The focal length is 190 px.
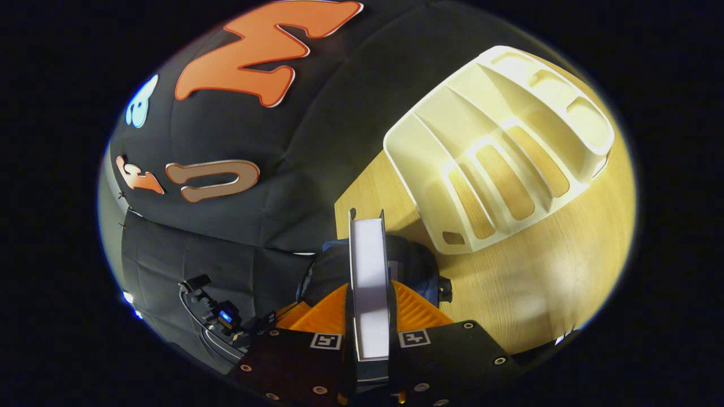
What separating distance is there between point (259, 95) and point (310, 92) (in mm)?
115

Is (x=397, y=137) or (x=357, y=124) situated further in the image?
(x=357, y=124)

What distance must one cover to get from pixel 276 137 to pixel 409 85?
37.9 centimetres

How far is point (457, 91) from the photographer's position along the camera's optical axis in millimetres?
198

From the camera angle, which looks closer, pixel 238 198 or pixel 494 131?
pixel 494 131

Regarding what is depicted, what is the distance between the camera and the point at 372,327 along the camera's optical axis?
11.5cm

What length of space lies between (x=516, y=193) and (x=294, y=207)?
75.4 cm

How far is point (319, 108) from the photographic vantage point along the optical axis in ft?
1.21

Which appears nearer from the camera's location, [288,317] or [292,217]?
[288,317]

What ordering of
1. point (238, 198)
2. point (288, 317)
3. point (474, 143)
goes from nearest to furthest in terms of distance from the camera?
point (288, 317) → point (474, 143) → point (238, 198)

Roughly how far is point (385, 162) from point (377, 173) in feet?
0.17

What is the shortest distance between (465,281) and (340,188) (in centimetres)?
61.2

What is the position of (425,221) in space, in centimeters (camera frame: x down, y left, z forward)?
(2.2, -8.8, 24.3)

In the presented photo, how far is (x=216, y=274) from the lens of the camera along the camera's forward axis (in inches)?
23.69

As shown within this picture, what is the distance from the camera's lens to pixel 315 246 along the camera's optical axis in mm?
921

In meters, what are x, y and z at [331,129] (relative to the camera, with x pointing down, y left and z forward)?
(-0.241, 0.086, 0.449)

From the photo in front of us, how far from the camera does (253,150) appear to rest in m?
0.41

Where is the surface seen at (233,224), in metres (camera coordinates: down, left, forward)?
(0.085, 0.574, 0.660)

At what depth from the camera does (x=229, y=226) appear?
654mm

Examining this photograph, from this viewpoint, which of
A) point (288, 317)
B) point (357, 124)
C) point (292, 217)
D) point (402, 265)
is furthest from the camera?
point (292, 217)

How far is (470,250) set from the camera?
0.28 meters

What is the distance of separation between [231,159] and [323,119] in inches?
11.47

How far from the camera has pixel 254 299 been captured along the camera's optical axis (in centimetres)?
67.6
